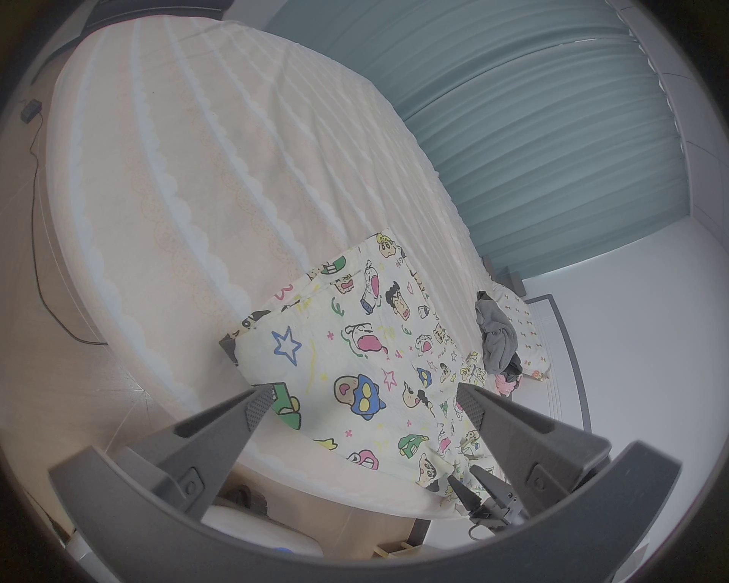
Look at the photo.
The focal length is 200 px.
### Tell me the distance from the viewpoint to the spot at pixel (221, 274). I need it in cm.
13.0 cm

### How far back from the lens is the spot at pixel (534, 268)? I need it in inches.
57.4 in

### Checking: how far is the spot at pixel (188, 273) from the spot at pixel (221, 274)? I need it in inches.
1.0 in

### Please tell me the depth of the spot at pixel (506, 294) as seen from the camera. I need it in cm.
117.5 cm

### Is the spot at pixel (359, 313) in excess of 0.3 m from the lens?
nope

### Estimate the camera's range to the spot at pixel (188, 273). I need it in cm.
11.1 cm

